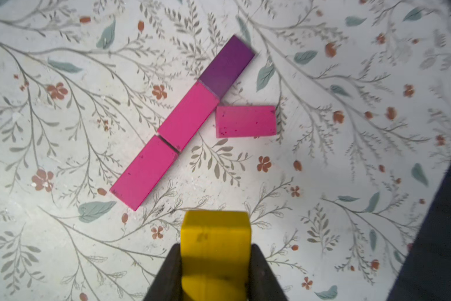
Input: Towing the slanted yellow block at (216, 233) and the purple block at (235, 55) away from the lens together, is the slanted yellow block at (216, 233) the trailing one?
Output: Yes
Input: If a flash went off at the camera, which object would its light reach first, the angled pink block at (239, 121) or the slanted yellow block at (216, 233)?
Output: The slanted yellow block
